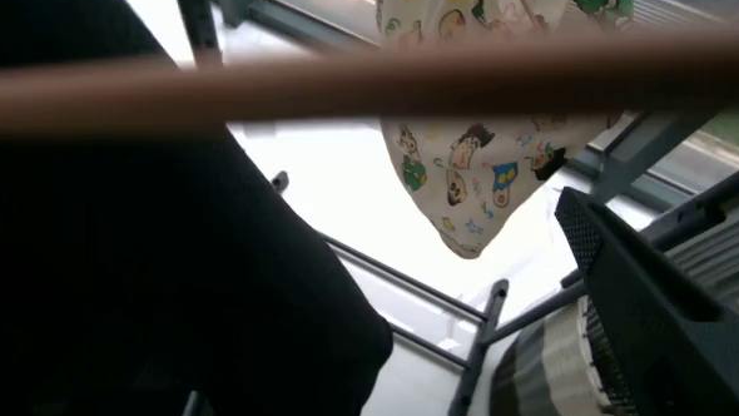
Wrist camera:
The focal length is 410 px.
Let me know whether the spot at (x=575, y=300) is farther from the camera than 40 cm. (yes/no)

yes

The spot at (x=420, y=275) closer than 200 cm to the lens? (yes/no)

yes

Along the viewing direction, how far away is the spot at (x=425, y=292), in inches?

approx. 44.7 in

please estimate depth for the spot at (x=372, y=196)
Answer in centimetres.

approx. 127.0 cm

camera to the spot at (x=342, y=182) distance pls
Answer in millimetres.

approx. 1282 mm

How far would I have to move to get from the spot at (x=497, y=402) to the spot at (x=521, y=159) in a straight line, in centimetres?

approx. 79.8 cm

